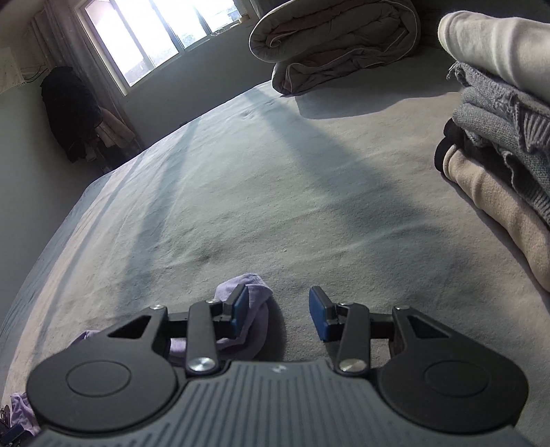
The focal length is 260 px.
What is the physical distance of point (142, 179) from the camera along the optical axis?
2.443 ft

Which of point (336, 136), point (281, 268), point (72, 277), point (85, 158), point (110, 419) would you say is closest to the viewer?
point (110, 419)

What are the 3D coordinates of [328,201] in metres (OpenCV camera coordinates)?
(0.054, -0.022, 0.252)

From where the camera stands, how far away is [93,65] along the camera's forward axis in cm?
164.7

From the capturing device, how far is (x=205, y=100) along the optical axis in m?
2.08

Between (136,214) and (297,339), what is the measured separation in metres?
0.49

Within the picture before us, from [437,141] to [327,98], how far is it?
1.104ft

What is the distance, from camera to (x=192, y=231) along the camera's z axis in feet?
1.10

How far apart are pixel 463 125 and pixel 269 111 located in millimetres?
541

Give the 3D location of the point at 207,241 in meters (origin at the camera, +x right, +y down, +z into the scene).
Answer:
(-0.080, 0.021, 0.299)

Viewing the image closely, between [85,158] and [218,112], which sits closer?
[218,112]

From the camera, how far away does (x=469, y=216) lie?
0.16 meters

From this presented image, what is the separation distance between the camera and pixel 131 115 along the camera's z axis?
2.08 metres

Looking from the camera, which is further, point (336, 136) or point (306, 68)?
point (306, 68)

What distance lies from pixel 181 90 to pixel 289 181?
2.23 m

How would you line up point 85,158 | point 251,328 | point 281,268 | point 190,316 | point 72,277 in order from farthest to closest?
point 85,158, point 72,277, point 281,268, point 251,328, point 190,316

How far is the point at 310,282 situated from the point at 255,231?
9.8cm

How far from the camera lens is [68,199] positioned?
1.75 meters

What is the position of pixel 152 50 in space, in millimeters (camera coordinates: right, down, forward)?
(-1166, -1652, 1840)

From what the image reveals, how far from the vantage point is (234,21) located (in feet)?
5.69

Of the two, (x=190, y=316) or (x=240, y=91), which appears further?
(x=240, y=91)

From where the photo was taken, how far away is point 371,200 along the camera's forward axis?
22.6cm
